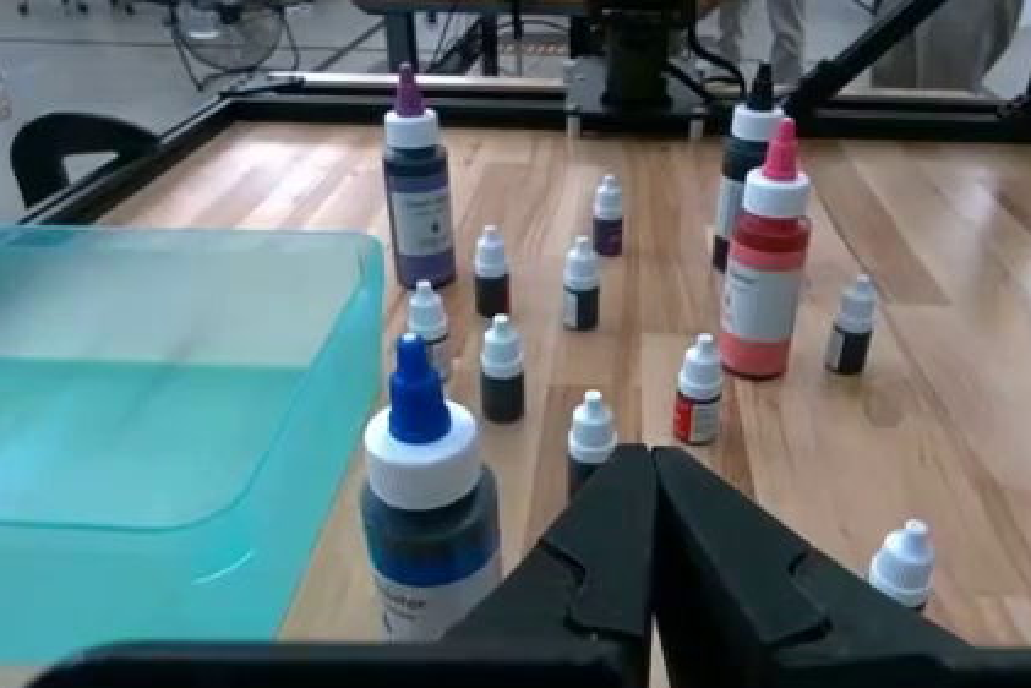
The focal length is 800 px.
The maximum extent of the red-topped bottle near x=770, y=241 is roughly 12 cm.
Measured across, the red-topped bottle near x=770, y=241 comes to 3 cm.
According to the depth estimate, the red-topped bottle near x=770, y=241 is 35 cm from the camera.
